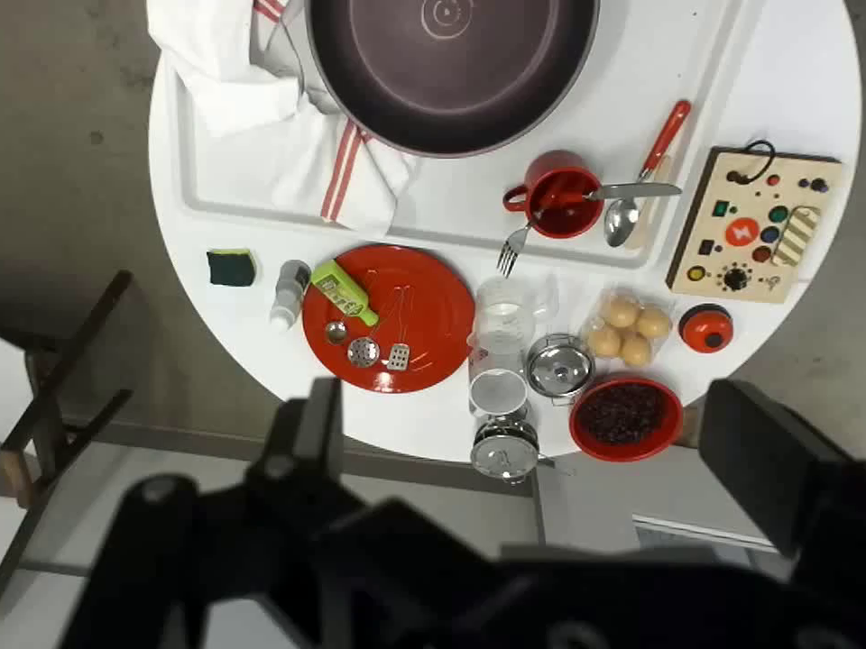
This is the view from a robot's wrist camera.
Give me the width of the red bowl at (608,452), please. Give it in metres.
Around 0.155m.
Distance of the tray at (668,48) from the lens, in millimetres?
Around 751mm.
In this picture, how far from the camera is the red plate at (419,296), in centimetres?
Around 93.5cm.
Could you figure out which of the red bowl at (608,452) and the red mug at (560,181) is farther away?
The red bowl.
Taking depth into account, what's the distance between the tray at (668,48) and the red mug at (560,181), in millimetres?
Around 187mm.
